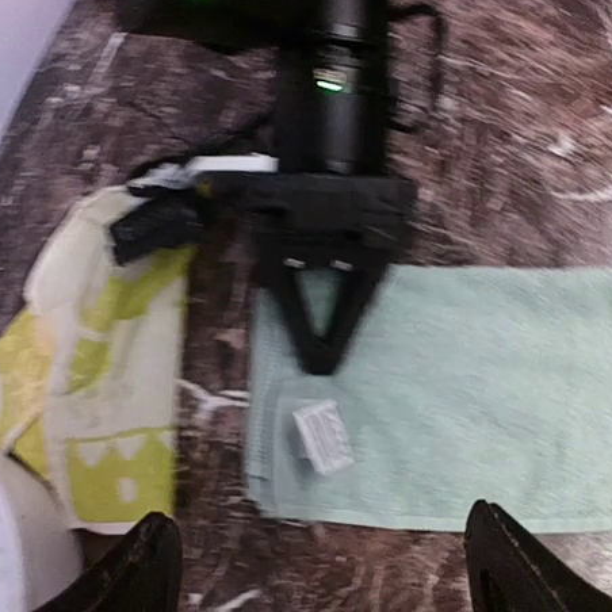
Determine the 3D coordinates of the white tag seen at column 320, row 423 in the camera frame, defined as x forward, y right, z down, and express them in meters.
=> (0.225, 0.003, 0.067)
